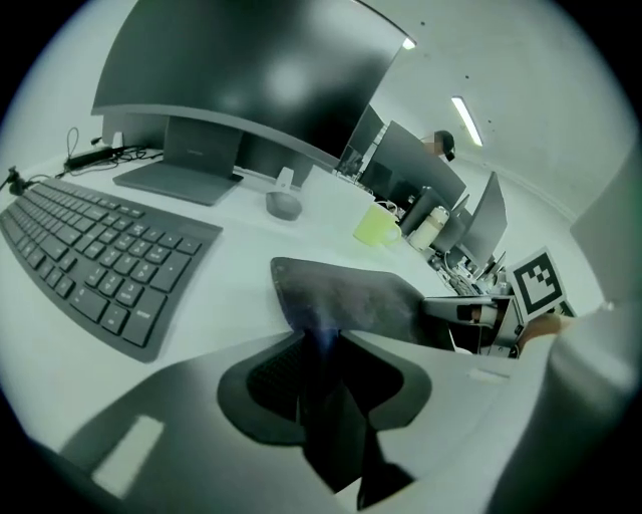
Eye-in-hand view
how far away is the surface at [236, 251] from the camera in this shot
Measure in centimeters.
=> 15.1 centimeters.
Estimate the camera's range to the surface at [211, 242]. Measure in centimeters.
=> 12.1 centimeters.
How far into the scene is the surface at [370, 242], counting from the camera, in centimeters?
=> 34.9 centimeters.
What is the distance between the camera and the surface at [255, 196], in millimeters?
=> 285 millimeters.
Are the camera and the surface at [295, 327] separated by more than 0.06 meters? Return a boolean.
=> True
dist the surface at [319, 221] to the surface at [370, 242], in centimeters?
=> 13.5 centimeters.
